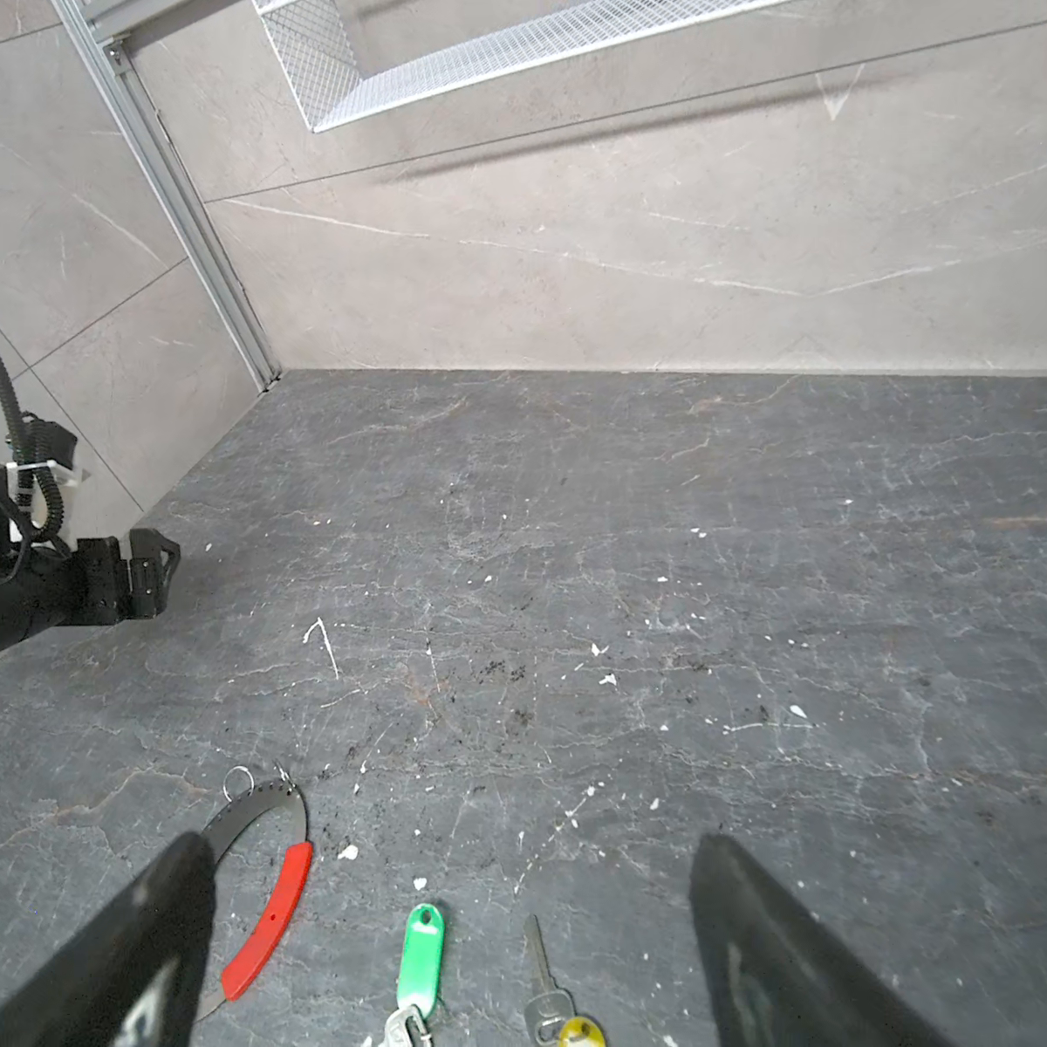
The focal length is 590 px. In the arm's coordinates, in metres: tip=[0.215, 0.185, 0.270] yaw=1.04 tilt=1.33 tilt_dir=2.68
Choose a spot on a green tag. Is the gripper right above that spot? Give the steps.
Green tag: pixel (421, 947)
Where the gripper would land: below the picture
Error right in the picture ≈ -0.087 m
Error up in the picture ≈ 0.059 m
Picture right, in the arm's axes = (cos(yaw), sin(yaw)) = (cos(1.04), sin(1.04)) = (0.506, 0.862)
Picture up, in the arm's axes = (-sin(yaw), cos(yaw)) = (-0.862, 0.506)
Move = error right * picture right + error up * picture up = -0.087 * (0.506, 0.862) + 0.059 * (-0.862, 0.506) = (-0.095, -0.045) m
New position = tip + move = (0.215, 0.185) + (-0.095, -0.045) = (0.120, 0.140) m
Length of the move = sqrt((-0.095)^2 + (-0.045)^2) = 0.105 m
Lined up (within 0.02 m)? 0.105 >= 0.02, so no
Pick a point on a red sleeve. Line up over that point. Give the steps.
Red sleeve: pixel (271, 914)
Where the gripper would land: below the picture
Error right in the picture ≈ -0.184 m
Error up in the picture ≈ 0.084 m
Picture right, in the arm's axes = (cos(yaw), sin(yaw)) = (cos(1.04), sin(1.04)) = (0.506, 0.862)
Picture up, in the arm's axes = (-sin(yaw), cos(yaw)) = (-0.862, 0.506)
Move = error right * picture right + error up * picture up = -0.184 * (0.506, 0.862) + 0.084 * (-0.862, 0.506) = (-0.166, -0.116) m
New position = tip + move = (0.215, 0.185) + (-0.166, -0.116) = (0.049, 0.069) m
Length of the move = sqrt((-0.166)^2 + (-0.116)^2) = 0.203 m
Already lined up (within 0.02 m)? 0.203 >= 0.02, so no
